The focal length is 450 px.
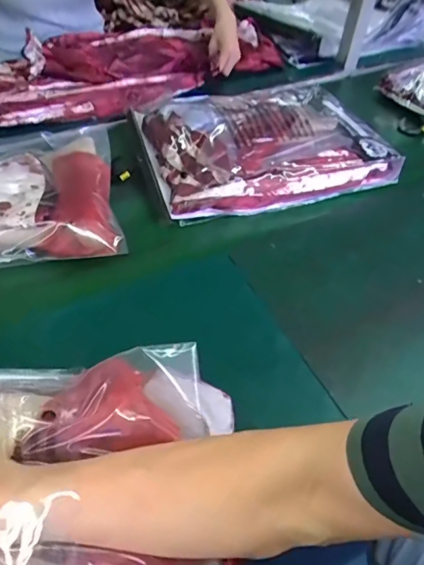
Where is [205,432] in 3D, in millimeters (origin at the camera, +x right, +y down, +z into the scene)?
(-7, 142, 423)

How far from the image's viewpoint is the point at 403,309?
58.9cm

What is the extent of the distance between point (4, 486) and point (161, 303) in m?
0.293

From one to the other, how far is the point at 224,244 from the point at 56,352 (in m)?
0.275

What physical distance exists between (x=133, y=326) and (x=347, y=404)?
26.9 cm

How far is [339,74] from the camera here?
104.1 centimetres

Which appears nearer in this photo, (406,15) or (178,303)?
(178,303)

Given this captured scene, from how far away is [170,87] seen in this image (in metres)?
0.965

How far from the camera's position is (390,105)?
0.992 meters

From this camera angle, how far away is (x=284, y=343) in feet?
1.818

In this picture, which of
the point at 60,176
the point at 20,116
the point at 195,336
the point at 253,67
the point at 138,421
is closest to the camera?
the point at 138,421

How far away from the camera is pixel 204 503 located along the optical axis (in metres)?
0.310

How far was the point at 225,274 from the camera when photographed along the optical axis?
24.19 inches

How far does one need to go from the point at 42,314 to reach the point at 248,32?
83.7cm

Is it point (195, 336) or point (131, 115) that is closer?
point (195, 336)

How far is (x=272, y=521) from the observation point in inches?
12.56

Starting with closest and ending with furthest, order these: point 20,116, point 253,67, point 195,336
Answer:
point 195,336
point 20,116
point 253,67

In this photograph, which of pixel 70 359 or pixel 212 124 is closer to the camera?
pixel 70 359

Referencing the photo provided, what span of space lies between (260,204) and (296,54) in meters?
0.599

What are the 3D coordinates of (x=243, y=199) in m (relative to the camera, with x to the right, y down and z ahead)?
(0.049, -0.129, 0.695)

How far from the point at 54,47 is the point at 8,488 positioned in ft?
3.272

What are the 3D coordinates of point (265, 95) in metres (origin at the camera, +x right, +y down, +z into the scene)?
(0.099, -0.349, 0.834)

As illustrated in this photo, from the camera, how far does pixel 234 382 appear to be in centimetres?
53.3
